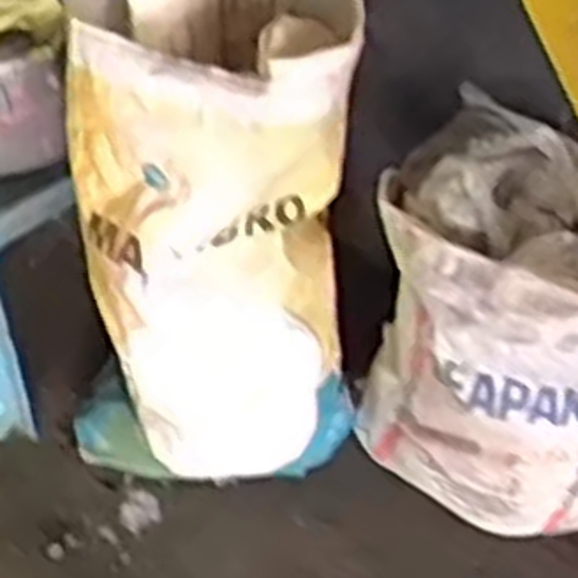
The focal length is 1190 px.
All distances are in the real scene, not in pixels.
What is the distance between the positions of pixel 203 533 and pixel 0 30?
75.4 cm

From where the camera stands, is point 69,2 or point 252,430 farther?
point 252,430

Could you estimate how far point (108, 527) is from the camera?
5.741 ft

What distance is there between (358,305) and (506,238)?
1.653 ft

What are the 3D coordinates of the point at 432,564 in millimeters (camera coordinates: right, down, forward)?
(197, 376, 1660)

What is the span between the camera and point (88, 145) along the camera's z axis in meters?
1.474

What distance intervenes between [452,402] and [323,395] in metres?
0.267

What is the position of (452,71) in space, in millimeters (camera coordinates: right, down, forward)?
(214, -285, 1540)

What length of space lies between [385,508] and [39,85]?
761 millimetres

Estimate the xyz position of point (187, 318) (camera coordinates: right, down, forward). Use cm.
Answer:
(-12.7, 3.6, 151.0)

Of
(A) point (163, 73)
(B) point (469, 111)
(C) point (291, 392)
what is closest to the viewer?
(A) point (163, 73)

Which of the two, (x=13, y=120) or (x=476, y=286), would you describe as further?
(x=13, y=120)

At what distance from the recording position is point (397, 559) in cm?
167.7

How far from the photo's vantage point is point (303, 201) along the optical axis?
153.3 cm

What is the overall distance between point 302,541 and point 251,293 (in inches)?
15.30

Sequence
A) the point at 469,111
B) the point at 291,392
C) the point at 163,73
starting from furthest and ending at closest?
the point at 291,392, the point at 469,111, the point at 163,73

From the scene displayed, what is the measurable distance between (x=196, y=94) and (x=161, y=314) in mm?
305

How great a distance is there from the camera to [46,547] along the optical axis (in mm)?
1739

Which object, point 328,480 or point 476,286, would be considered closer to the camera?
point 476,286

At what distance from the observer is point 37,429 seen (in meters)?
1.877

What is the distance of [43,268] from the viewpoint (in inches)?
78.87

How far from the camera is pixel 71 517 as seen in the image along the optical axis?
1765mm

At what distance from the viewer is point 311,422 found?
1.679m
